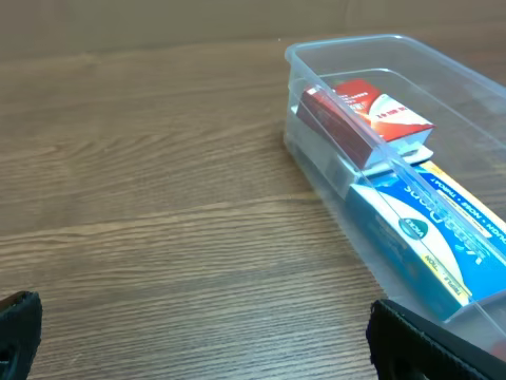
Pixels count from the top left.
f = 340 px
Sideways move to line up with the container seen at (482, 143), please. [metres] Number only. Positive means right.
0.231
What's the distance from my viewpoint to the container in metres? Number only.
0.281
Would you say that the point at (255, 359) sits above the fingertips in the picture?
no
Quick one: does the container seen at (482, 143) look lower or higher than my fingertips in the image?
higher
